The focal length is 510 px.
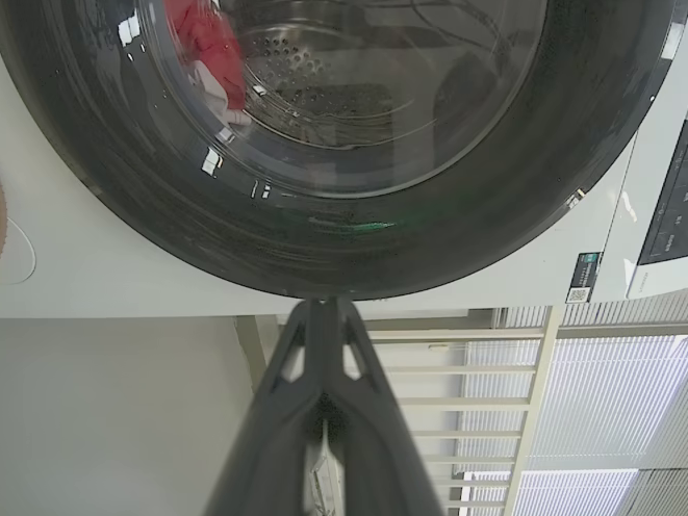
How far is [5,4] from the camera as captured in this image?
1.021 feet

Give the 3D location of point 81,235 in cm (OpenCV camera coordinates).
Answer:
(-24.2, -2.1, 46.2)

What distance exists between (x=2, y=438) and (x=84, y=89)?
473 mm

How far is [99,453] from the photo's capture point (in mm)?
800

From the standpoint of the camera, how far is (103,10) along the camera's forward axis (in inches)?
13.00

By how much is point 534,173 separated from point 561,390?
1.514 meters

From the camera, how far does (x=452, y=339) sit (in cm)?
146.8

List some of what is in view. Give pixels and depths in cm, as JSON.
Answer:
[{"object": "door", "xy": [68, 120], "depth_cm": 35.4}]

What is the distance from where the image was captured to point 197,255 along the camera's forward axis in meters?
0.422

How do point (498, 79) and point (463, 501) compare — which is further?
point (463, 501)

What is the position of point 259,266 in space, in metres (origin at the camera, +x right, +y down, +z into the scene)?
(-0.071, 0.007, 0.432)

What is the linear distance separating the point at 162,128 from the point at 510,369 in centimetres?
133.8

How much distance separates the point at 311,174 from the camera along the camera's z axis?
1.430 feet

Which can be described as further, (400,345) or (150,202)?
(400,345)

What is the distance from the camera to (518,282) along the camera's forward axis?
485 millimetres

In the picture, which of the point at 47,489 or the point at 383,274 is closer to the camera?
the point at 383,274

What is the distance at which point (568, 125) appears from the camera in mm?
361

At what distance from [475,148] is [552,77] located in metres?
0.075
